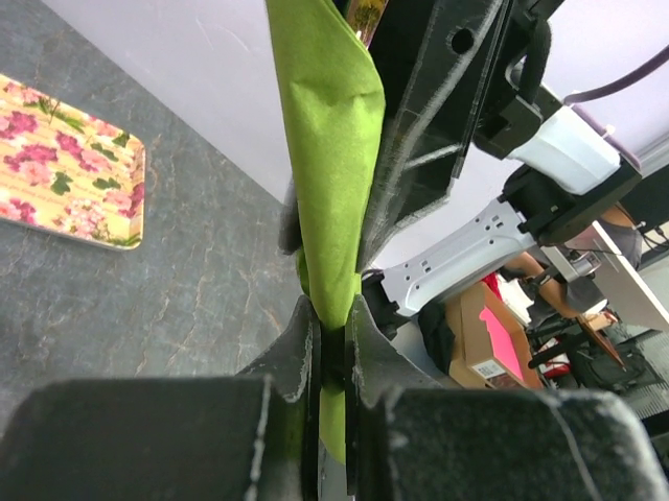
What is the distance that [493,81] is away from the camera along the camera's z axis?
0.799 feet

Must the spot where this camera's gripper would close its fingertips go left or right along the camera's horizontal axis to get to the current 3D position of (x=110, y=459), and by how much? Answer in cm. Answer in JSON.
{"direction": "left", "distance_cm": 1.6}

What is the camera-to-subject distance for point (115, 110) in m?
0.61

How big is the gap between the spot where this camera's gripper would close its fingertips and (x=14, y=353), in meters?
0.34

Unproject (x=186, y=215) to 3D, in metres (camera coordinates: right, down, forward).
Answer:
(-0.224, -0.053, 0.594)

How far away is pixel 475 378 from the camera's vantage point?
2.720 ft

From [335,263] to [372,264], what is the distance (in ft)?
2.70

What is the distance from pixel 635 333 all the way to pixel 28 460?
181.24 inches

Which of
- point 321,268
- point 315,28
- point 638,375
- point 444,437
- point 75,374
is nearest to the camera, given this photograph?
point 444,437

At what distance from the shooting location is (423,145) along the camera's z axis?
0.16m

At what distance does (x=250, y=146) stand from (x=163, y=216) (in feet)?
0.92

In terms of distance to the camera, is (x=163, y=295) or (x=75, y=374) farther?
(x=163, y=295)

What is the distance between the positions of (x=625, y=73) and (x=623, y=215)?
15.29 inches

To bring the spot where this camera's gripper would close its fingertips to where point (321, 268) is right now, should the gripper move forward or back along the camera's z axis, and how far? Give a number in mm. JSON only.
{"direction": "back", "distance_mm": 43}

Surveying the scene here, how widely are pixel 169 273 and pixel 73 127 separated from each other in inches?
9.21

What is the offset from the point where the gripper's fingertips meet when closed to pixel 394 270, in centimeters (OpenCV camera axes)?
(7.6, 0.8, 41.7)

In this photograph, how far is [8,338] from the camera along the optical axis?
0.34 metres

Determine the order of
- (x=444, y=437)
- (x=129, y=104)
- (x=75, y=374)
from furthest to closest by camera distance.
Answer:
1. (x=129, y=104)
2. (x=75, y=374)
3. (x=444, y=437)

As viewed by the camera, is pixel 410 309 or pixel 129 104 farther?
pixel 129 104

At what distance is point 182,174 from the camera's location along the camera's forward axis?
2.105ft

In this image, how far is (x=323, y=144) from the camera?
0.294 ft

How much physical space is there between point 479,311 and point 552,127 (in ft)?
1.93

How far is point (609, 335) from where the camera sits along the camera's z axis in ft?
11.98

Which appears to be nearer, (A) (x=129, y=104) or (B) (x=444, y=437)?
(B) (x=444, y=437)

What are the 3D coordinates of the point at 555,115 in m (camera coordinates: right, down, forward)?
(0.172, -0.109, 0.324)

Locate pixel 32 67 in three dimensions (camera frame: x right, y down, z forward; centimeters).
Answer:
(-41.5, -24.9, 54.6)

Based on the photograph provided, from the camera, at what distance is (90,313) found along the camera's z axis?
40.8cm
